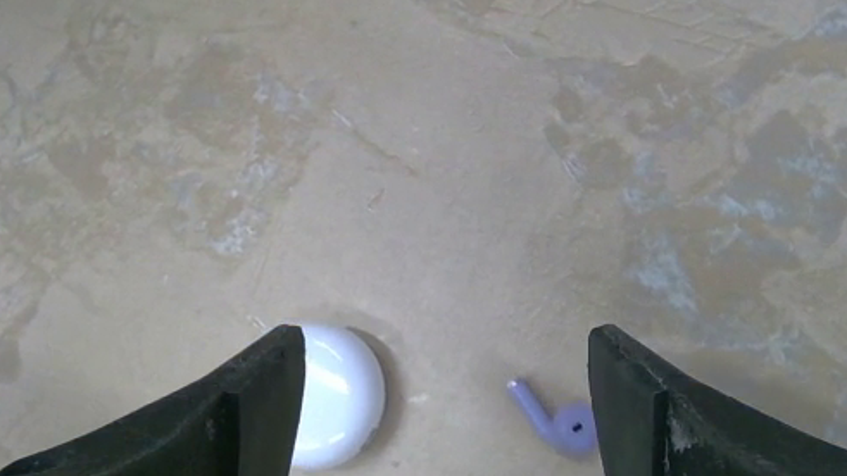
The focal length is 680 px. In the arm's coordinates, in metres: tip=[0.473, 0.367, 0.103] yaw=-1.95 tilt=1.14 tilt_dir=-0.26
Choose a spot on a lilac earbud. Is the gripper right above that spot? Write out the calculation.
Lilac earbud: at (568, 432)
Spot straight below the gripper: (513, 369)
Offset right in the picture ≈ 0.019 m
Offset up in the picture ≈ -0.020 m
Picture right, in the arm's axes = (cos(yaw), sin(yaw)) = (cos(-1.95), sin(-1.95)) = (-0.370, -0.929)
Picture up, in the arm's axes = (-sin(yaw), cos(yaw)) = (0.929, -0.370)
Move = offset right · picture right + offset up · picture up = 0.019 · (-0.370, -0.929) + (-0.020) · (0.929, -0.370) = (-0.026, -0.010) m
Target = tip + move = (0.473, 0.367) + (-0.026, -0.010) = (0.447, 0.357) m
Distance to move = √((-0.026)² + (-0.010)²) = 0.028 m
Lined up (within 0.02 m)? 0.028 ≥ 0.02, so no
